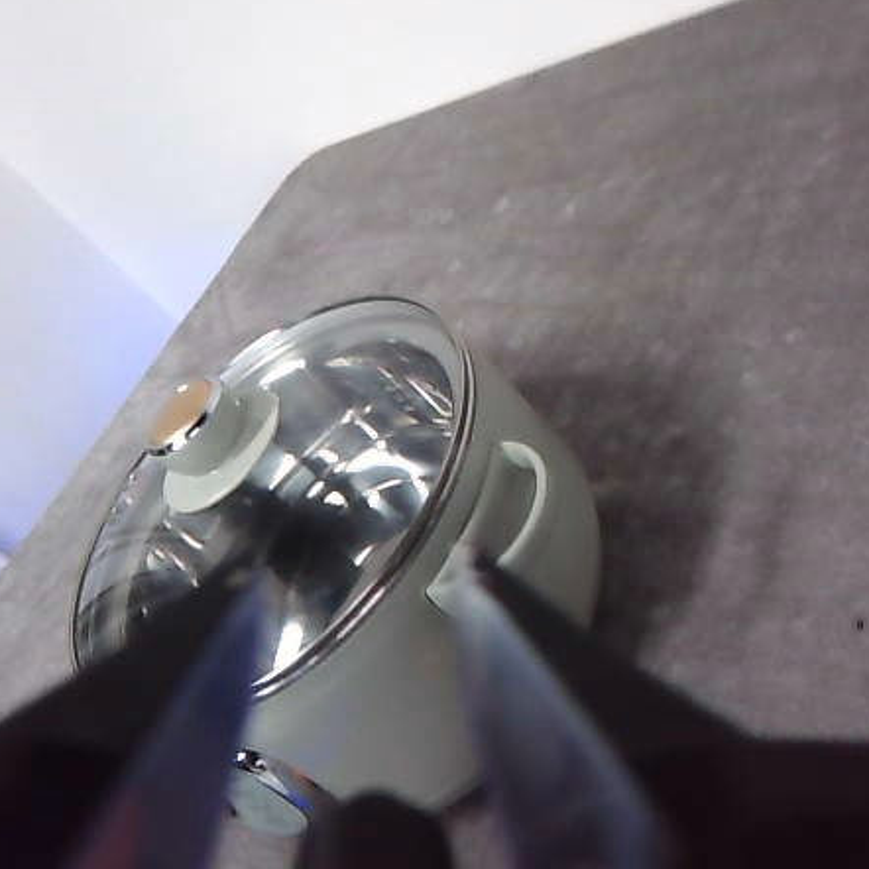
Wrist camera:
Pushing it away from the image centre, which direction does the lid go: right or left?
Left
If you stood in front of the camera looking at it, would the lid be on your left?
No
